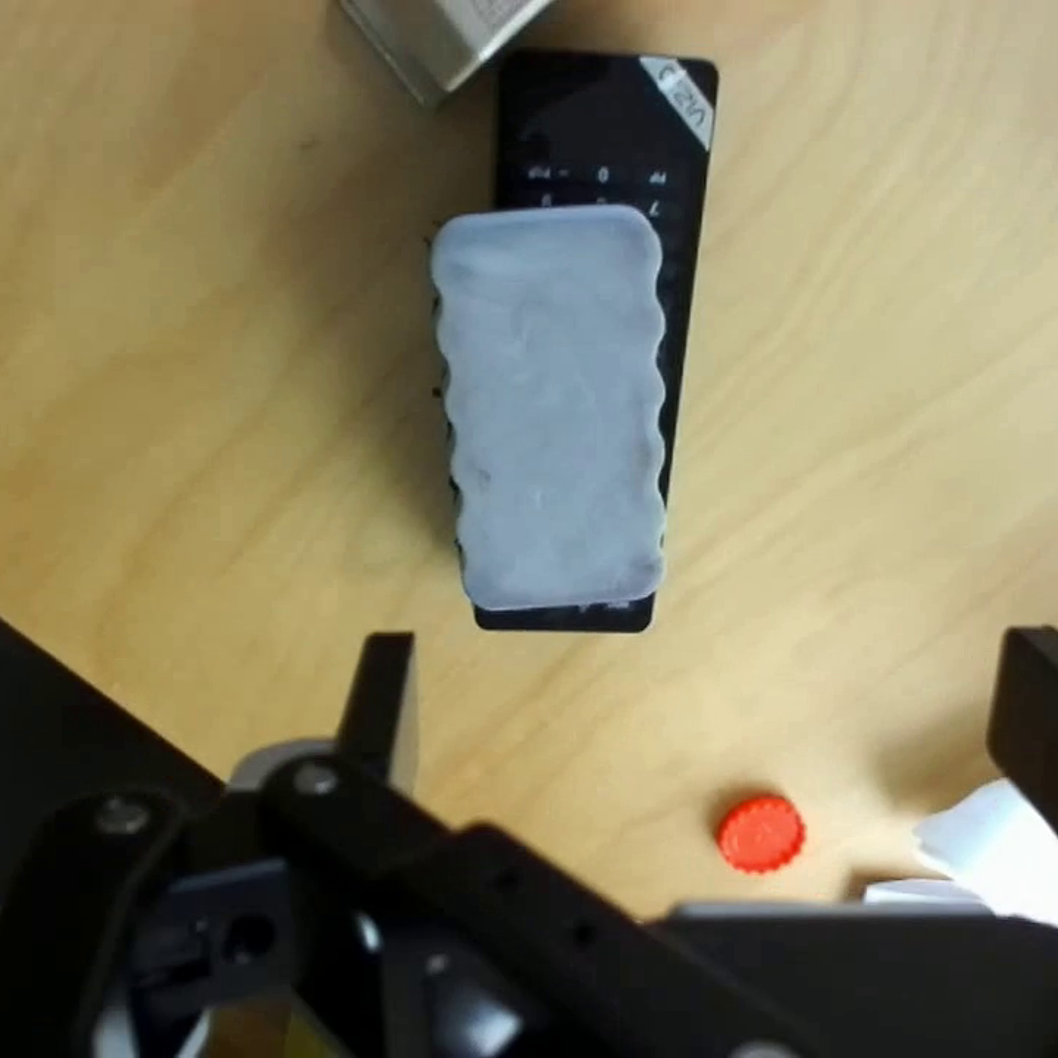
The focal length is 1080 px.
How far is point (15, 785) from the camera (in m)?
1.230
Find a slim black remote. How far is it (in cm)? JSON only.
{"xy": [603, 115], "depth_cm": 25.7}
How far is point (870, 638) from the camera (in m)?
0.363
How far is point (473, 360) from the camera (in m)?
0.235
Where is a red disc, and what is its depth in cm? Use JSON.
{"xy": [760, 832], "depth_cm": 39.0}
